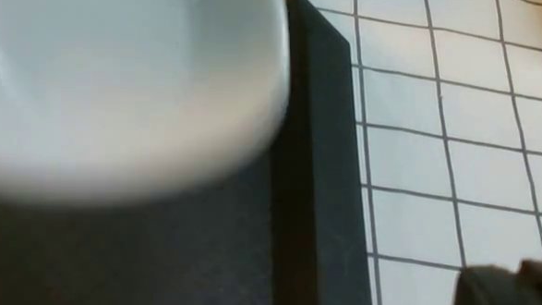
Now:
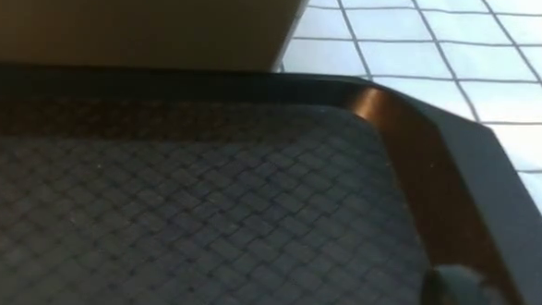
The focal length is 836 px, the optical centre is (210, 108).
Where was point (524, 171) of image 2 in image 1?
[372, 68]
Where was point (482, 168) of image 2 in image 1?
[328, 80]
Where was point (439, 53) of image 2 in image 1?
out of view
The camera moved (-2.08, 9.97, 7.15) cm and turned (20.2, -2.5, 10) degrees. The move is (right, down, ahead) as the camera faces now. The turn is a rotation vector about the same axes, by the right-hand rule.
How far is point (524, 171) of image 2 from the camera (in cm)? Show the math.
Match in image 1: (372, 68)
Lens distortion: small
Corrected for the turn = (372, 68) rotated by (-20.2, 2.5, -10) degrees = (435, 337)
Parallax in y = 337 - 171 = 166 px
Pixels from centre = 337 - 108 = 229 px
Depth = (focal length * move down - pixels from centre * move ahead) / parallax = (836 * 9.97 - 229 * 7.15) / 166 = (8334.92 - 1637.35) / 166 = 6697.57 / 166 = 40.3 cm
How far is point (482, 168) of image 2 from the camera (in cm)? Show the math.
Match in image 1: (328, 80)
Lens distortion: small
Corrected for the turn = (328, 80) rotated by (-20.2, 2.5, -10) degrees = (392, 358)
Parallax in y = 358 - 168 = 190 px
Pixels from centre = 358 - 108 = 250 px
Depth = (focal length * move down - pixels from centre * move ahead) / parallax = (836 * 9.97 - 250 * 7.15) / 190 = (8334.92 - 1787.5) / 190 = 6547.42 / 190 = 34.5 cm
